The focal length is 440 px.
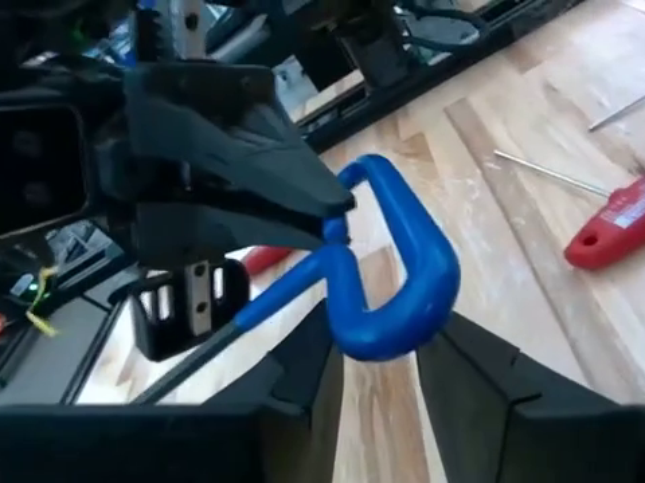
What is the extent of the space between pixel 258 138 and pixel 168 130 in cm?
3.1

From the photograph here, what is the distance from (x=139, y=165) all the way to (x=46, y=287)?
1.871 ft

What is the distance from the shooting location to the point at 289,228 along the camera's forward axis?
5.55 inches

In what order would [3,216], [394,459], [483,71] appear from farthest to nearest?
[483,71] > [394,459] > [3,216]

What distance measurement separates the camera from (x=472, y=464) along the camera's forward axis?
0.07 meters

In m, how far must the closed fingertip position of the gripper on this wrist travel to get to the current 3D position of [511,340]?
0.11

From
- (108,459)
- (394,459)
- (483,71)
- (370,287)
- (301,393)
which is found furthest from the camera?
(483,71)

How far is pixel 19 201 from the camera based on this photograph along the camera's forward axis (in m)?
0.15

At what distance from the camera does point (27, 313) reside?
604 millimetres

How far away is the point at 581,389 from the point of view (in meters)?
0.06

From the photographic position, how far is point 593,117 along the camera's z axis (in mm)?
257

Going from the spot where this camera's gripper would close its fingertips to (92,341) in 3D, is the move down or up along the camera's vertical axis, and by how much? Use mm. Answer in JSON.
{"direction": "down", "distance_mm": 84}

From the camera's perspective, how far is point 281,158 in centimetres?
13.5

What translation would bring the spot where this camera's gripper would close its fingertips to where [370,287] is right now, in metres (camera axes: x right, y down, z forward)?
(0.015, 0.010, 0.161)

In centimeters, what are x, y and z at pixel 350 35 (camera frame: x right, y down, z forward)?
(2.6, -19.1, 40.2)

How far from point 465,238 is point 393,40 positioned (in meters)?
0.24

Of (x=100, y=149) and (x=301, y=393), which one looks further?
(x=100, y=149)

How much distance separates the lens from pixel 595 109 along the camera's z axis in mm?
261

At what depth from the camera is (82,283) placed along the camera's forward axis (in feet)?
1.88

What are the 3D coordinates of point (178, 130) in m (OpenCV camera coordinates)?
(-0.048, -0.037, 0.148)

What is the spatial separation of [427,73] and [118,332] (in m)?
0.39

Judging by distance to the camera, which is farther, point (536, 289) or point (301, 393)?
point (536, 289)

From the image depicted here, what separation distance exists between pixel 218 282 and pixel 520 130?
0.22 metres

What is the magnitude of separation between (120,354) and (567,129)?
40.4 cm

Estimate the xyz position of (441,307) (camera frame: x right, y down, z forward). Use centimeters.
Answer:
(2.0, 1.1, 7.2)

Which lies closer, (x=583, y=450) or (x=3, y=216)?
(x=583, y=450)

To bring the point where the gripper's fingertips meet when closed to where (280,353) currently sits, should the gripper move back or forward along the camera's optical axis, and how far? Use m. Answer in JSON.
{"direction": "back", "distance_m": 0.034}
